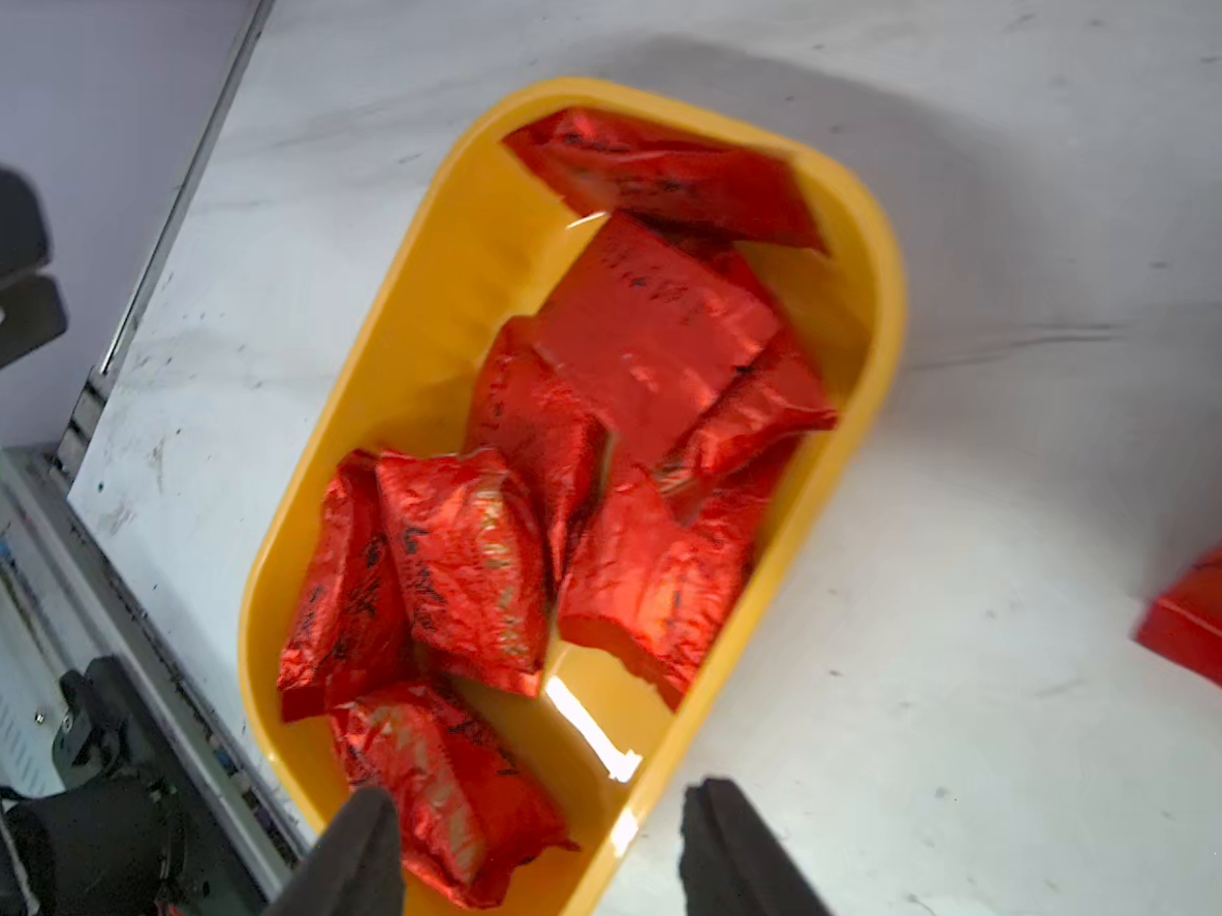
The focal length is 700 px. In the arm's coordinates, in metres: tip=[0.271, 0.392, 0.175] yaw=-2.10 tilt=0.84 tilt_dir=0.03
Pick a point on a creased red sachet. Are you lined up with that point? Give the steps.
Creased red sachet: pixel (475, 811)
Where the gripper would land, going straight down: (782, 693)
Offset right in the picture ~ -0.089 m
Offset up in the picture ~ -0.036 m
Picture right, in the arm's axes = (cos(yaw), sin(yaw)) = (cos(-2.10), sin(-2.10)) = (-0.505, -0.863)
Picture up, in the arm's axes = (-sin(yaw), cos(yaw)) = (0.863, -0.505)
Move = offset right * picture right + offset up * picture up = -0.089 * (-0.505, -0.863) + (-0.036) * (0.863, -0.505) = (0.014, 0.095) m
Target = tip + move = (0.271, 0.392) + (0.014, 0.095) = (0.285, 0.487) m
Distance to move = sqrt(0.014**2 + 0.095**2) = 0.096 m
Lined up (within 0.02 m)? 0.096 >= 0.02, so no
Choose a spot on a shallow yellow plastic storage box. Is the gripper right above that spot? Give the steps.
Shallow yellow plastic storage box: pixel (496, 239)
Where the gripper would land, going straight down: (782, 693)
Offset right in the picture ~ -0.090 m
Offset up in the picture ~ 0.154 m
Picture right, in the arm's axes = (cos(yaw), sin(yaw)) = (cos(-2.10), sin(-2.10)) = (-0.505, -0.863)
Picture up, in the arm's axes = (-sin(yaw), cos(yaw)) = (0.863, -0.505)
Move = offset right * picture right + offset up * picture up = -0.090 * (-0.505, -0.863) + 0.154 * (0.863, -0.505) = (0.178, 0.000) m
Target = tip + move = (0.271, 0.392) + (0.178, 0.000) = (0.449, 0.392) m
Distance to move = sqrt(0.178**2 + 0.000**2) = 0.178 m
Lined up (within 0.02 m)? 0.178 >= 0.02, so no
